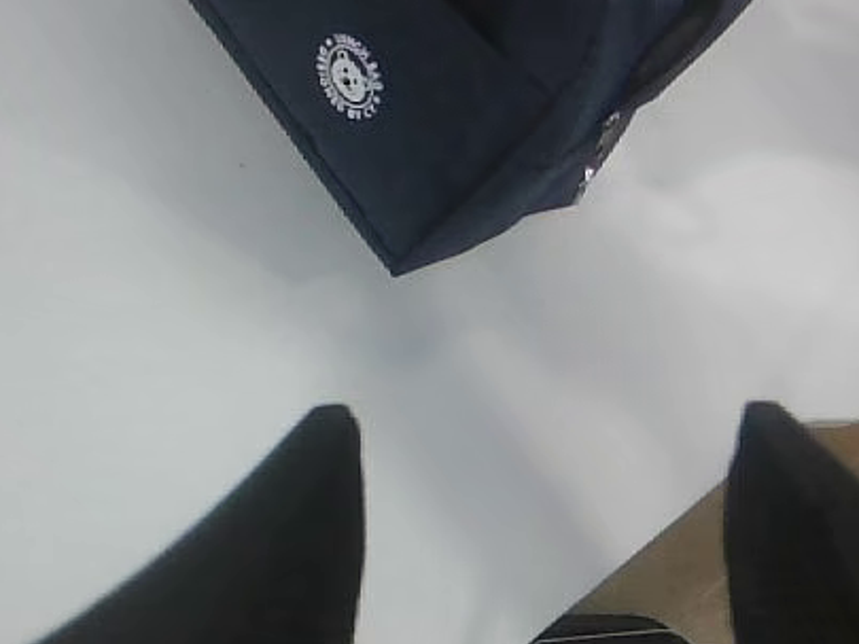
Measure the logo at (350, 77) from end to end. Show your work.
Physical span ~ 3.8 cm
Edge pixels: (333, 35), (367, 119)
Span in the image = sqrt((367 - 333)**2 + (119 - 35)**2) = 91 px
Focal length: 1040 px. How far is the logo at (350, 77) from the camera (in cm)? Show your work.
Depth = focal length * physical span / span in the image = 1040 * 3.8 / 91 = 43.4 cm
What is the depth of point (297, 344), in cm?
45.0
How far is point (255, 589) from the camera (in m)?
0.079
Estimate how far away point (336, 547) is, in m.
0.103
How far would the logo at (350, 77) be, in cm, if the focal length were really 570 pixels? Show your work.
Depth = focal length * physical span / span in the image = 570 * 3.8 / 91 = 23.8 cm
